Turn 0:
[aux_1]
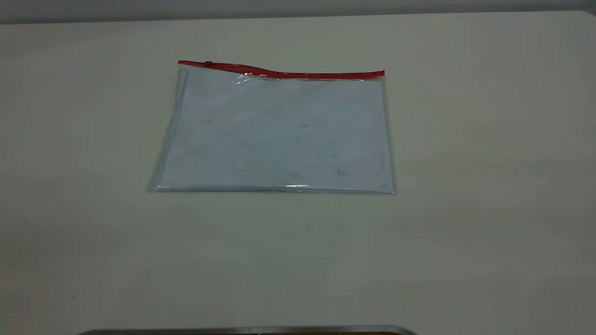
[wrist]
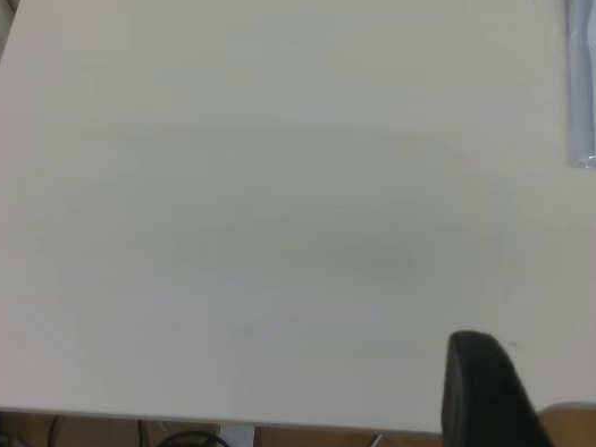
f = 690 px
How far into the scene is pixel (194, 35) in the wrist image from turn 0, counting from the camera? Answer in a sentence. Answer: The scene depth at pixel (194, 35) in the wrist image from turn 0 is 0.603 m.
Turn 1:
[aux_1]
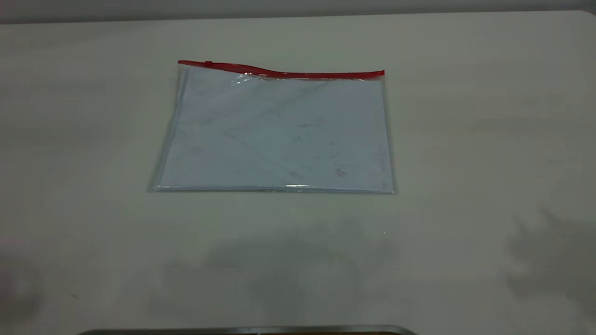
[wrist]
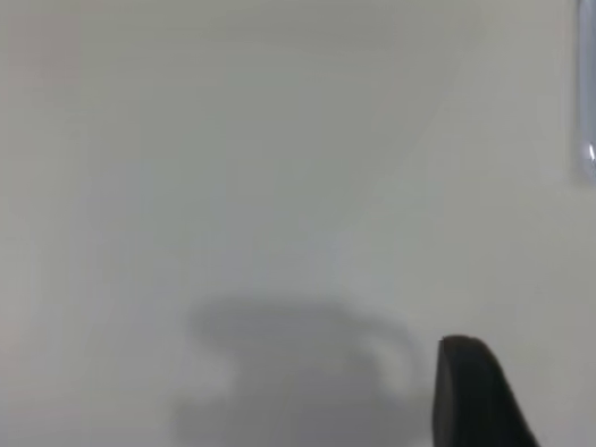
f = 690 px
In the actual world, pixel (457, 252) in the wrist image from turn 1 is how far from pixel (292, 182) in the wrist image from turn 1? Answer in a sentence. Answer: The distance from pixel (457, 252) in the wrist image from turn 1 to pixel (292, 182) in the wrist image from turn 1 is 0.117 m.
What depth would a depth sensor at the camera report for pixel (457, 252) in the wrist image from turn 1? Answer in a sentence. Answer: Pixel (457, 252) in the wrist image from turn 1 is at a depth of 0.450 m.
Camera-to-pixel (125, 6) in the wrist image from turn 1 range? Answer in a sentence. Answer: Measured from the camera, pixel (125, 6) in the wrist image from turn 1 is 0.485 m away.
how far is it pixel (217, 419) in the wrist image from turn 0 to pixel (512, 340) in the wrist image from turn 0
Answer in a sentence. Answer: Between pixel (217, 419) in the wrist image from turn 0 and pixel (512, 340) in the wrist image from turn 0, the distance is 0.204 m.
